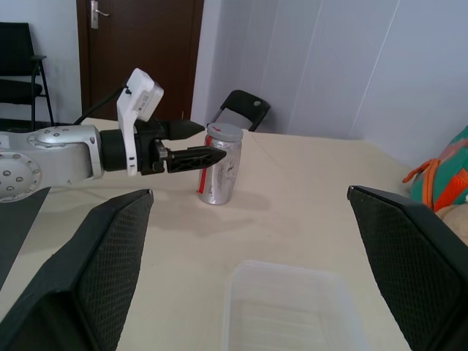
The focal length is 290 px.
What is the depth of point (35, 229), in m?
0.309
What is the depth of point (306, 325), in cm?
26.8
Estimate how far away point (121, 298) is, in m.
0.072
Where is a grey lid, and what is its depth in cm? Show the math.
Pixel: (224, 131)
Endpoints: (207, 128), (242, 135)
Size in pixels = sqrt((242 - 207)^2 + (135 - 128)^2) = 36 px
Real size ≈ 4.8 cm
Distance = focal length * real size / size in pixels = 290 * 4.8 / 36 = 38.7 cm
